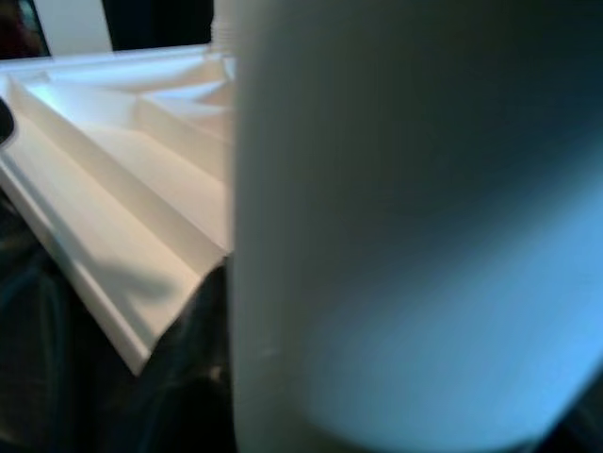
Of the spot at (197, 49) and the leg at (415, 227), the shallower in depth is the leg at (415, 227).
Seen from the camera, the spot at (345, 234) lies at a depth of 56 mm.
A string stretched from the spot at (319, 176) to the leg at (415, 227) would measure 15 mm.
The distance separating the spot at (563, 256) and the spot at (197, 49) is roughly 496 mm.
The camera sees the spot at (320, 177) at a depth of 54 mm.
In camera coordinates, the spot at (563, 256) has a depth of 54 mm.
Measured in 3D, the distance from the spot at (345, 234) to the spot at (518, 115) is 28 mm.
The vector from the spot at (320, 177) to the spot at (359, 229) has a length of 10 mm.
